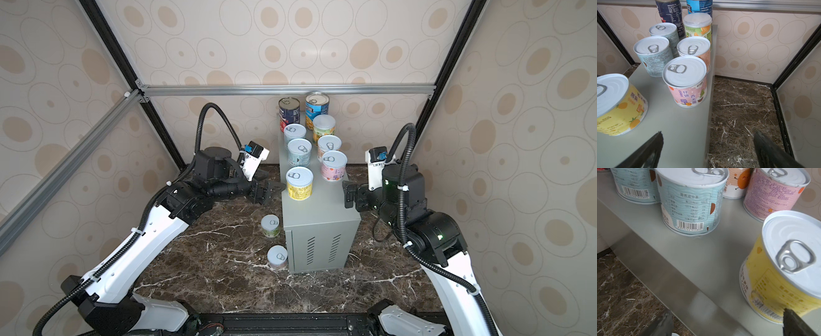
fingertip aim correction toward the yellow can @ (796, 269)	right by 5 centimeters, then up by 3 centimeters
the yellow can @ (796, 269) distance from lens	9 centimeters
